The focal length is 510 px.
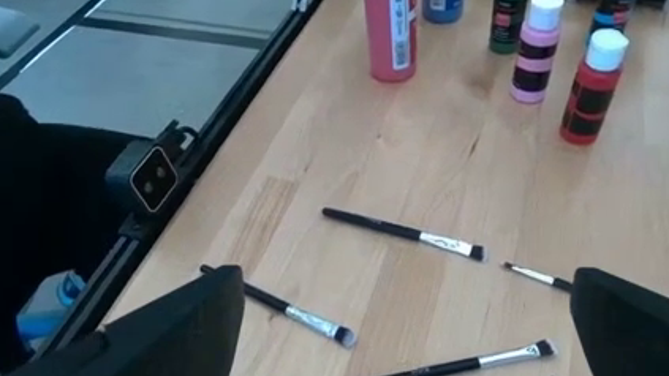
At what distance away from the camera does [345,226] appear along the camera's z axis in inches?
16.51

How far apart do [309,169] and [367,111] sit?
3.63 inches

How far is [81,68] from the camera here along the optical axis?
210.7 cm

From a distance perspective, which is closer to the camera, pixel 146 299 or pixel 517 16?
pixel 146 299

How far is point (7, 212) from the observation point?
0.502 m

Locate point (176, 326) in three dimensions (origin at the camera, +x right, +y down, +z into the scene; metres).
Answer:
(-0.023, 0.021, 0.077)

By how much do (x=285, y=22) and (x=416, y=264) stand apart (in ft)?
1.226

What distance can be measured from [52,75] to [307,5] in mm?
1820

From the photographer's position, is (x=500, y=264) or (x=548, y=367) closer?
(x=548, y=367)

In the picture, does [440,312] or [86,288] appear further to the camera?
[86,288]

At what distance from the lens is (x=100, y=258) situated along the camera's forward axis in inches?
19.79

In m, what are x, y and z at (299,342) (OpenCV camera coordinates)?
(-0.024, 0.108, 0.358)

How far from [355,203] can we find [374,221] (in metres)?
0.030

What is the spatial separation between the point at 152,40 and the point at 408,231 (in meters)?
2.060

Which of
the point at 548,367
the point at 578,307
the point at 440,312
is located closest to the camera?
the point at 578,307

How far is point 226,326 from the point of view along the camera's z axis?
0.317ft

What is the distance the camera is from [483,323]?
35.0 cm

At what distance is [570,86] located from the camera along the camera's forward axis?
0.500 metres

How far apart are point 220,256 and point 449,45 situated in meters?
0.341

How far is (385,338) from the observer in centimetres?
35.1

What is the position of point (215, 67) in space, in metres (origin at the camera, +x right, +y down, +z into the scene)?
(-0.450, -0.462, 2.006)

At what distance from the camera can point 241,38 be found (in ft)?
6.953

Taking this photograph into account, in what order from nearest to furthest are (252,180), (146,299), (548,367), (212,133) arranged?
(548,367)
(146,299)
(252,180)
(212,133)
